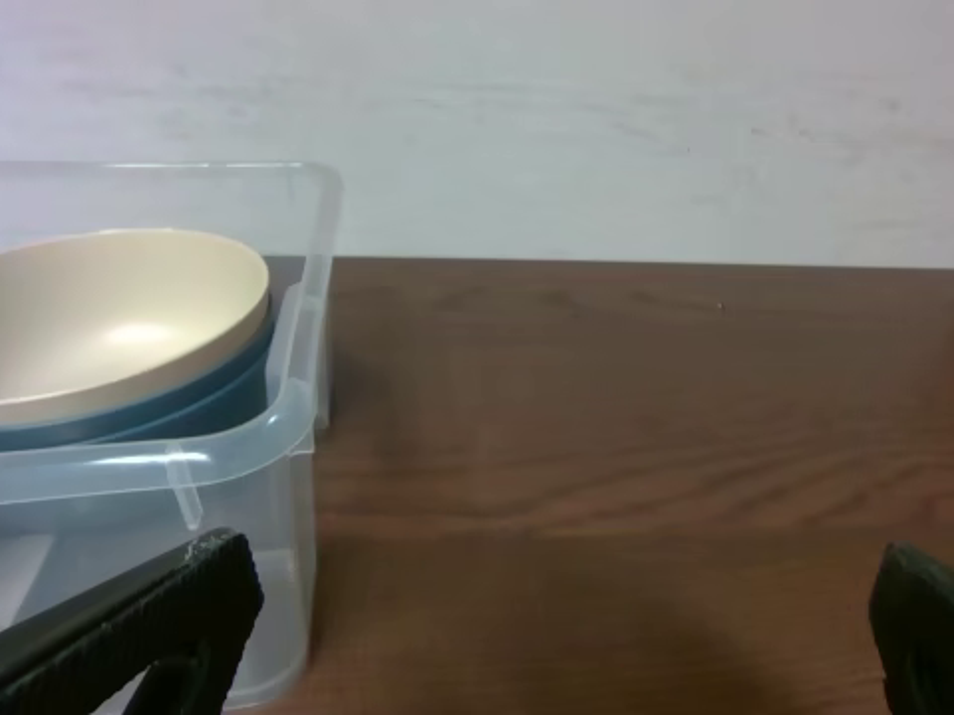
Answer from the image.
Compute the lateral displacement of the bowl at <80, 320> from the center of the fingertips. Measure in cm.
26.0 cm left

Distance the end effector must still advance to come level with the bowl at <80, 320>? Measure in cm.
about 25.1 cm

